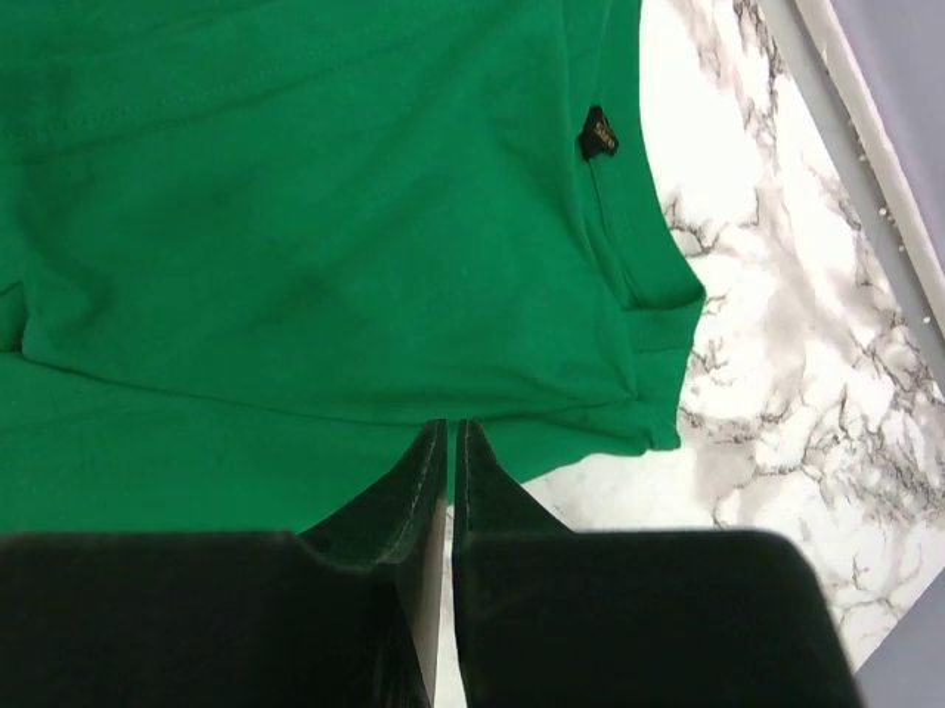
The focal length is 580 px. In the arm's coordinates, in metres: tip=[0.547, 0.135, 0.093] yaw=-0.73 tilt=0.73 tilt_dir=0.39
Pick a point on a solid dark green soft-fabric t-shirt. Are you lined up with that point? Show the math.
Solid dark green soft-fabric t-shirt: pixel (306, 229)
Going straight down, the gripper lands at: (392, 372)
Gap right in the picture ≈ -0.026 m
Gap up in the picture ≈ 0.050 m
Picture right, in the arm's axes = (cos(yaw), sin(yaw)) = (cos(-0.73), sin(-0.73)) = (0.745, -0.667)
Picture up, in the arm's axes = (-sin(yaw), cos(yaw)) = (0.667, 0.745)
Move = gap right × picture right + gap up × picture up = -0.026 × (0.745, -0.667) + 0.050 × (0.667, 0.745) = (0.014, 0.055) m
Goal = tip + move = (0.547, 0.135) + (0.014, 0.055) = (0.561, 0.190) m
Distance to move = √(0.014² + 0.055²) = 0.057 m
Lined up (within 0.02 m)? 0.057 ≥ 0.02, so no
